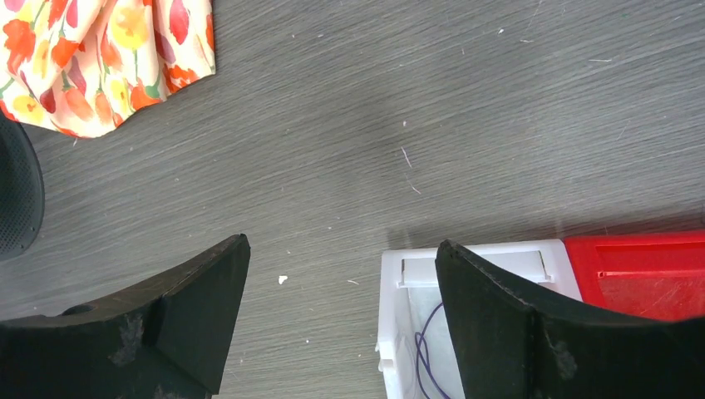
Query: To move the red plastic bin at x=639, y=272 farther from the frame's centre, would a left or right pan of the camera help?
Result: Left
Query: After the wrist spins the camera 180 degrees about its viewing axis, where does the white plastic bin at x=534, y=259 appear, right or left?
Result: Left
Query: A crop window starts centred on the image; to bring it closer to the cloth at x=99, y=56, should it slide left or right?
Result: Left
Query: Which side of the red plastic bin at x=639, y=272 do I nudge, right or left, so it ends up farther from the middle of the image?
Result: Left
